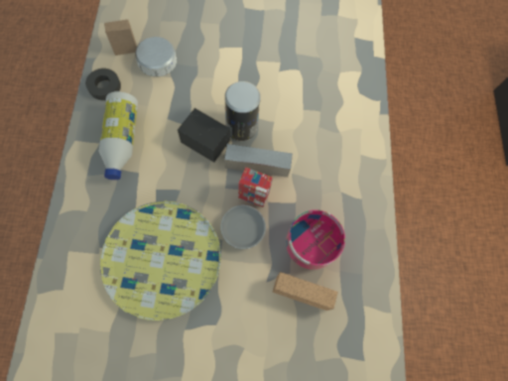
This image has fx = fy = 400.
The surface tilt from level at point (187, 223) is 2 degrees.
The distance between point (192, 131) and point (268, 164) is 0.16 metres.
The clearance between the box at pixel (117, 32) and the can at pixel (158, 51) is 0.01 metres.
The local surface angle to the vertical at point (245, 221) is 90 degrees.
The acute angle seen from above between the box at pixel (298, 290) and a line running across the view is 18 degrees.
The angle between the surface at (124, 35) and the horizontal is 90 degrees.
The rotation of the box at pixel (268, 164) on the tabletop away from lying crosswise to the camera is 8 degrees.
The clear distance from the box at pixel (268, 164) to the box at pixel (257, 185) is 0.03 metres.
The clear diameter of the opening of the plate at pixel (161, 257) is 0.21 metres.
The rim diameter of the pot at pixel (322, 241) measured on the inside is 0.10 metres.
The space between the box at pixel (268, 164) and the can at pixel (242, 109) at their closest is 0.03 metres.
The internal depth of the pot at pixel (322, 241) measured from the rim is 0.05 metres.
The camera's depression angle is 70 degrees.
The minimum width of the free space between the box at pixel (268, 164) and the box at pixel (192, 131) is 0.01 metres.
